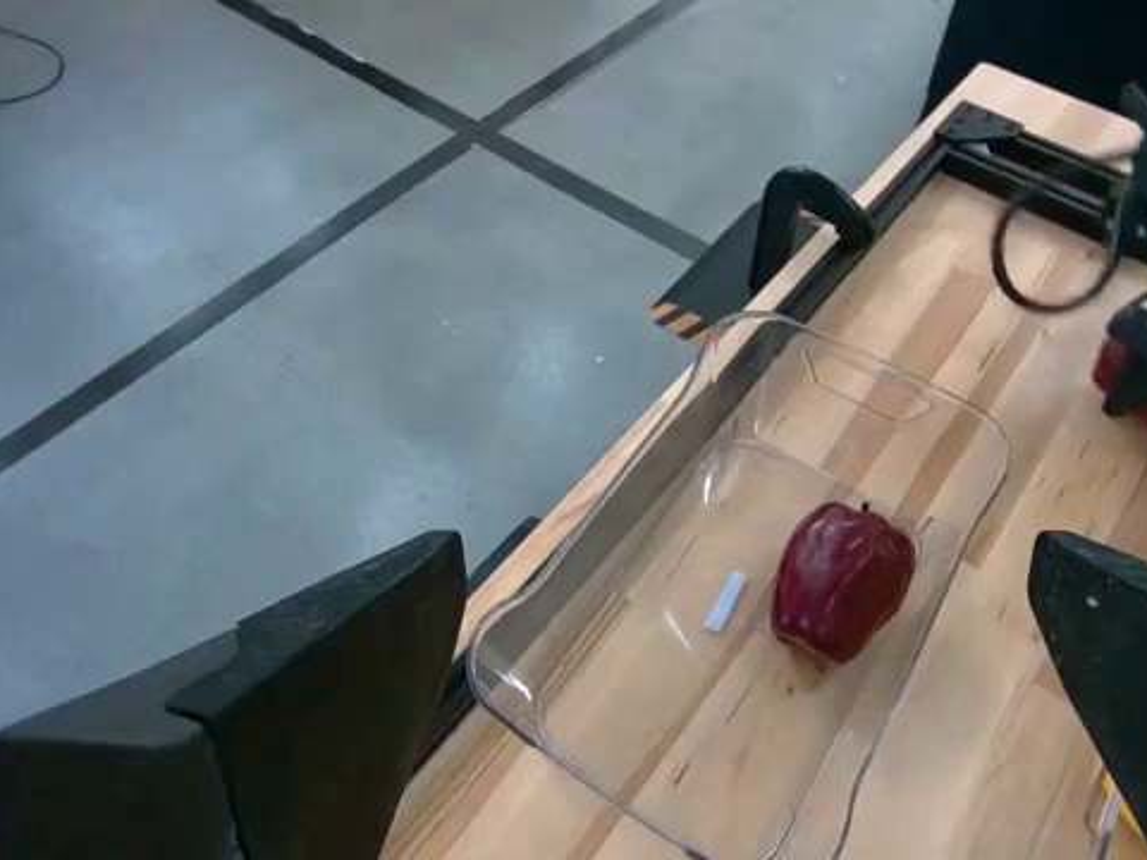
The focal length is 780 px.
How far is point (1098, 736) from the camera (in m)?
0.093
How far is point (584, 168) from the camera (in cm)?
198.8
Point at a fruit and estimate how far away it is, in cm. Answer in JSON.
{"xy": [849, 560], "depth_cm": 36.9}
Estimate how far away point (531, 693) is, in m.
0.409
